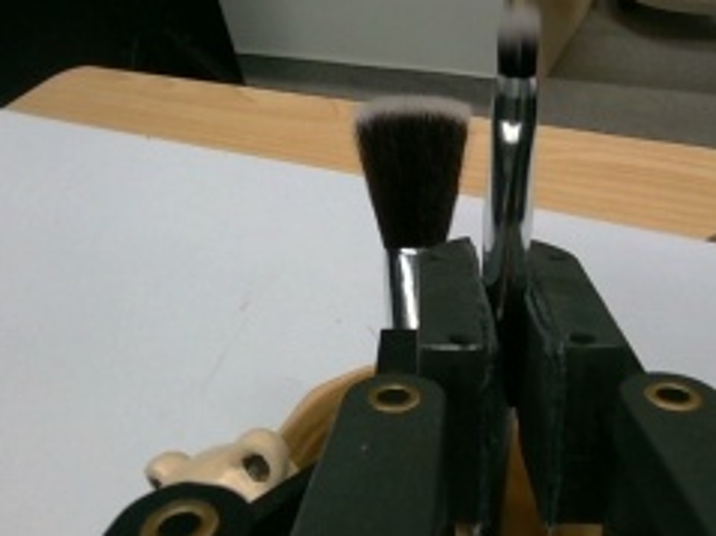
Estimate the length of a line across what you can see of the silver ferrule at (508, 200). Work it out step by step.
Real size: about 3.4 cm
Edges: (499, 316), (519, 80)
Size in the image = sqrt((519 - 499)^2 + (316 - 80)^2) = 237 px
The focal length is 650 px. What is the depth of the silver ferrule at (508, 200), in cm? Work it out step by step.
Depth = focal length * real size / size in the image = 650 * 3.4 / 237 = 9.3 cm
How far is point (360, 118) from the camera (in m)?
0.12
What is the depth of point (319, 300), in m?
0.28
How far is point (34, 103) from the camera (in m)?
0.50
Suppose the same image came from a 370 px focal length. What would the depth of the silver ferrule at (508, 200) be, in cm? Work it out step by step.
Depth = focal length * real size / size in the image = 370 * 3.4 / 237 = 5.3 cm
